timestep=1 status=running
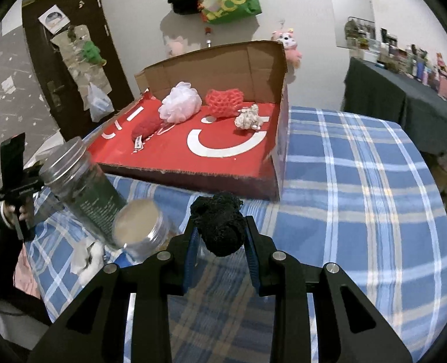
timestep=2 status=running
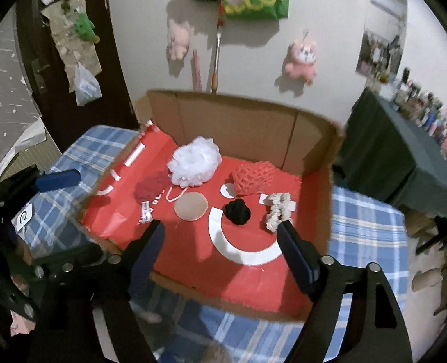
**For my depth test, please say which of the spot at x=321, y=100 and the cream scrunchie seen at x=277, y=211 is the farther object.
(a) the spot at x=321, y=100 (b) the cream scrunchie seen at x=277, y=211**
a

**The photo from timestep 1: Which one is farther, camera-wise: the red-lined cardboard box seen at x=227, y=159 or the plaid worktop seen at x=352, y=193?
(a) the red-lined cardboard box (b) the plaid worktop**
a

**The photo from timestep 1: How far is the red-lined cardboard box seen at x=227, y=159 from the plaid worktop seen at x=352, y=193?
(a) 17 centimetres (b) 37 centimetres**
a

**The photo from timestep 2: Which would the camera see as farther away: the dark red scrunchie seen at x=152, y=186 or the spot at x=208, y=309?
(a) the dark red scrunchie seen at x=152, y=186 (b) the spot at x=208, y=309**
a

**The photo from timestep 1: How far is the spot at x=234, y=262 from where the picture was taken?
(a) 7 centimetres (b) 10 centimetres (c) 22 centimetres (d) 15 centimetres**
d

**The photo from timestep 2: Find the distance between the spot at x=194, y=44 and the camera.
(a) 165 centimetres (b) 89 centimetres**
b

